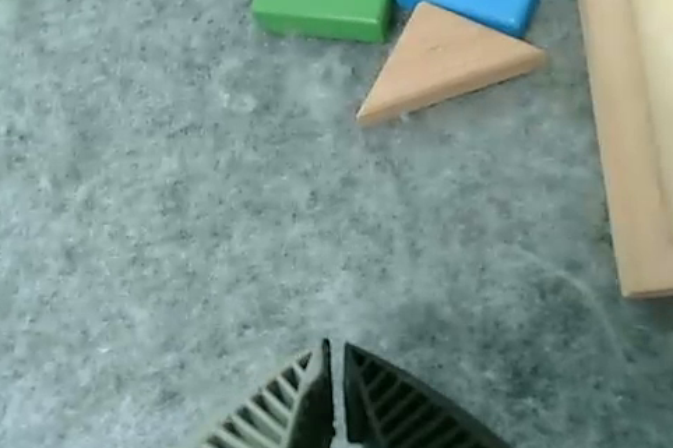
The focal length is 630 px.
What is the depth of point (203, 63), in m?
0.10
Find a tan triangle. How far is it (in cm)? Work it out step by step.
Position in the image: (447, 56)
Edge pixels: (423, 3), (454, 97)
Span in the image = √((454 − 423)² + (97 − 3)²) = 99 px
Physical span ≈ 1.6 cm
Depth = focal length × physical span ÷ span in the image = 630 × 1.6 ÷ 99 = 10.2 cm
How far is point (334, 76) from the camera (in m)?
0.10
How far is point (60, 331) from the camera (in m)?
0.10
